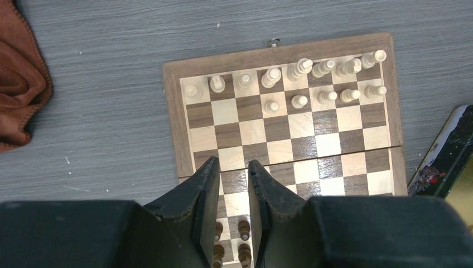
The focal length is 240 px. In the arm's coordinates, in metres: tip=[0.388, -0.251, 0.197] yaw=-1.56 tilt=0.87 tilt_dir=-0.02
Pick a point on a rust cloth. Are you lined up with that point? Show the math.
Rust cloth: pixel (25, 77)
Going straight down, the gripper lands at: (230, 149)
Error right in the picture: about -0.260 m
Error up in the picture: about 0.092 m
Picture right, in the arm's axes = (cos(yaw), sin(yaw)) = (cos(-1.56), sin(-1.56)) = (0.011, -1.000)
Picture up, in the arm's axes = (-sin(yaw), cos(yaw)) = (1.000, 0.011)
Move = error right * picture right + error up * picture up = -0.260 * (0.011, -1.000) + 0.092 * (1.000, 0.011) = (0.089, 0.261) m
Target = tip + move = (0.388, -0.251) + (0.089, 0.261) = (0.477, 0.010) m
Distance to move = sqrt(0.089^2 + 0.261^2) = 0.276 m
Lined up (within 0.02 m)? 0.276 >= 0.02, so no
